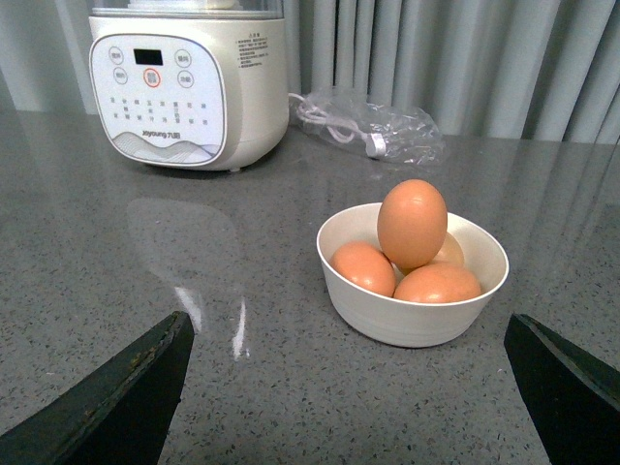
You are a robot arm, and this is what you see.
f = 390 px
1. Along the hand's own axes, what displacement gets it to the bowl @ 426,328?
5.5 cm right; 7.9 cm down; 8.2 cm forward
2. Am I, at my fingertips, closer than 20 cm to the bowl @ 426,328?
Yes
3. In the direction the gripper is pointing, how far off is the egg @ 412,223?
~12.3 cm
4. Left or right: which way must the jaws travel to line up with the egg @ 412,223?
Right
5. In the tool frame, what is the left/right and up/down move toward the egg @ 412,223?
5.1 cm right; 3.6 cm down
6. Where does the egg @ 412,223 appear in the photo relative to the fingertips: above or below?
Above
